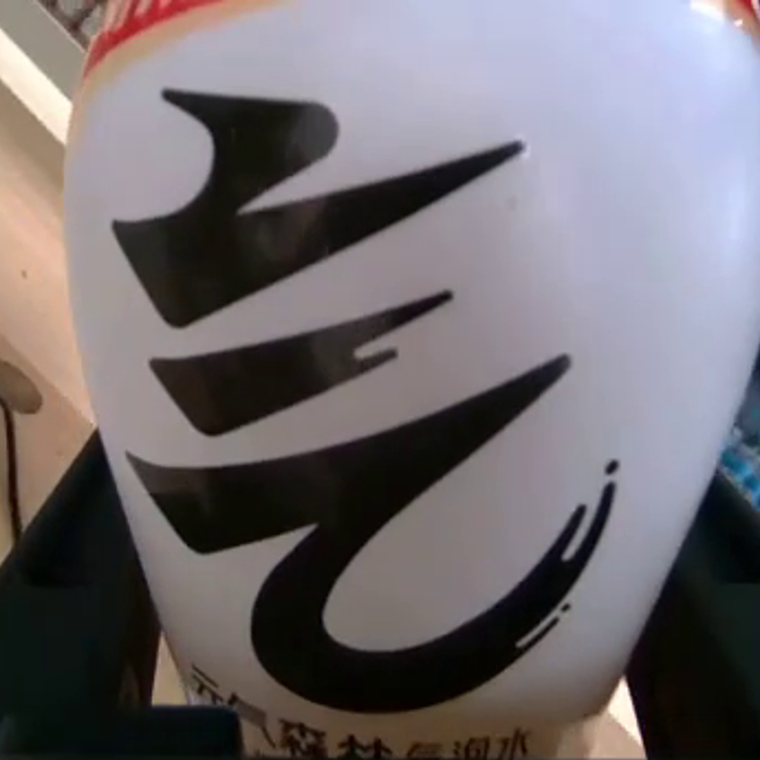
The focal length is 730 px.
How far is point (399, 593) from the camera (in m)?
0.067
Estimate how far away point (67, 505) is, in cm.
9.1
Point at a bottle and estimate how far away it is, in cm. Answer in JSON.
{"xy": [424, 201], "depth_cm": 5.3}
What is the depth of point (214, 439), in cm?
6.4
